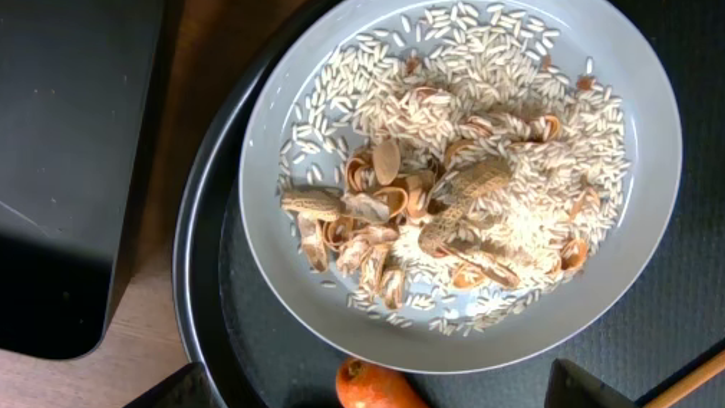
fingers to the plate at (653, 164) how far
around 7.0 inches
